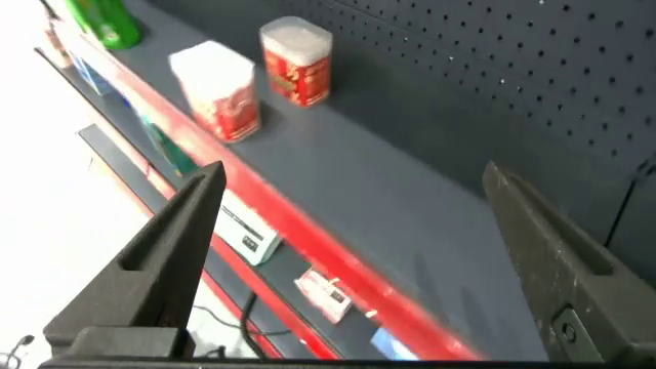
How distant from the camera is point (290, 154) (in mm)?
391

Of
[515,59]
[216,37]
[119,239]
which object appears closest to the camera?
[515,59]

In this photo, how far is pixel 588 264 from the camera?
86 mm

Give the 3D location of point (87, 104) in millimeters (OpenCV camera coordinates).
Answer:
(-758, -263, 1068)

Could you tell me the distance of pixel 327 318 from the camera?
0.674m

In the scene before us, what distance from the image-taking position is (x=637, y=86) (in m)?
0.339

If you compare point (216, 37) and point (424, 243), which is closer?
point (424, 243)

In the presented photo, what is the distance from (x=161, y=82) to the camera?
1.632 feet

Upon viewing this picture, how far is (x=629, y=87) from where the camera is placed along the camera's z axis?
34.0cm

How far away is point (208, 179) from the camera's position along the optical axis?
11.4 cm

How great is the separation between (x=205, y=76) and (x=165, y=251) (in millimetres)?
316

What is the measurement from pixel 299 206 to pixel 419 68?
0.972 feet

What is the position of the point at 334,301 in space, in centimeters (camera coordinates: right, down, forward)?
(1.7, 22.7, 66.5)

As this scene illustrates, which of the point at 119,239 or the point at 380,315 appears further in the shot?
the point at 119,239

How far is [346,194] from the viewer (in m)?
0.353

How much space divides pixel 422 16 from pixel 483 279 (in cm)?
35.0

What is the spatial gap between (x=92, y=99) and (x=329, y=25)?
2.974 ft

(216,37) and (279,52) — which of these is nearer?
(279,52)

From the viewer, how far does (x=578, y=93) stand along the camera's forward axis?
14.69 inches

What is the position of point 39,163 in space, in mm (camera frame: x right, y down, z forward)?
(-1254, -102, 1471)

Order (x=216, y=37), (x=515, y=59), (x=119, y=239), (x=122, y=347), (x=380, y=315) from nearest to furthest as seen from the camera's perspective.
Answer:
(x=122, y=347)
(x=380, y=315)
(x=515, y=59)
(x=216, y=37)
(x=119, y=239)

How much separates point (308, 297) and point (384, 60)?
475 mm

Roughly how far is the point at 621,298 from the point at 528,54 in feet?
1.311
